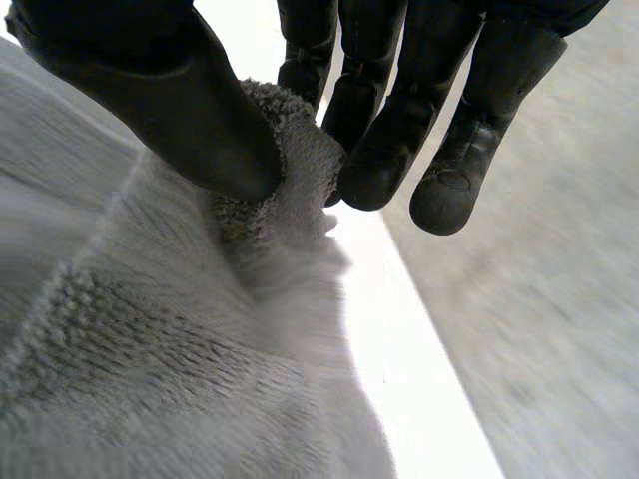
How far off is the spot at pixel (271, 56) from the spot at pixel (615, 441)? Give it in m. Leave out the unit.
0.728

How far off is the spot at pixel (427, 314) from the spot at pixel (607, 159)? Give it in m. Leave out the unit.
0.329

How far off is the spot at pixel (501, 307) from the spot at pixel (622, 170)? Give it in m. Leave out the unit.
0.241

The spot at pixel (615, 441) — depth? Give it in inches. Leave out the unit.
18.5

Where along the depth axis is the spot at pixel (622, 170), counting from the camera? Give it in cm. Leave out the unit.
51.5

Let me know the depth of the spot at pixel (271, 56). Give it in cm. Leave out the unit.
66.1

